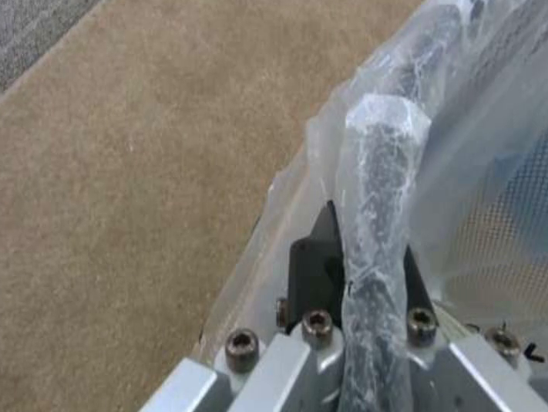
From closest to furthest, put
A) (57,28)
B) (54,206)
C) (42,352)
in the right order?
(42,352) < (54,206) < (57,28)

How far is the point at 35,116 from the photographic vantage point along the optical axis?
469 mm

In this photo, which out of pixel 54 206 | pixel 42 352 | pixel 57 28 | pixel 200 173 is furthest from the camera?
pixel 57 28

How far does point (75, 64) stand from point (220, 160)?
0.692ft

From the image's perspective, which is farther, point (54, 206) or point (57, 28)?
point (57, 28)

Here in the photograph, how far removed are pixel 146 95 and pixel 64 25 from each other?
14.2 centimetres

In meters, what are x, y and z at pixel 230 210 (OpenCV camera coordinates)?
(-0.051, 0.004, 0.469)

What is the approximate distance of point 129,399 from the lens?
0.35 meters

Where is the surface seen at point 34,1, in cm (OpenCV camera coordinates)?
(-32.8, -21.1, 55.6)

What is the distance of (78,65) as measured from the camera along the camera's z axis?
516 millimetres

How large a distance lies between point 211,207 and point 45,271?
17.6 cm

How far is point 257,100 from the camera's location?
56.3cm

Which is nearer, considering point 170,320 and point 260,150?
point 170,320

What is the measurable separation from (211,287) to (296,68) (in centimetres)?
32.4

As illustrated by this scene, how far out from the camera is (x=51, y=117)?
47.3 centimetres

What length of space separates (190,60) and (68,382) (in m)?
0.36

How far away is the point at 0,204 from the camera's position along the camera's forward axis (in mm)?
412

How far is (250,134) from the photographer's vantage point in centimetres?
52.9

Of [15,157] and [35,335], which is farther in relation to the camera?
[15,157]

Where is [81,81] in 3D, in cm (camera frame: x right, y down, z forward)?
(-24.4, -11.9, 50.6)

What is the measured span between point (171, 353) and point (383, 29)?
1.964ft

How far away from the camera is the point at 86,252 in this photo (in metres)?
0.41

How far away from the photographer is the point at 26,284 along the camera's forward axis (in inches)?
15.01
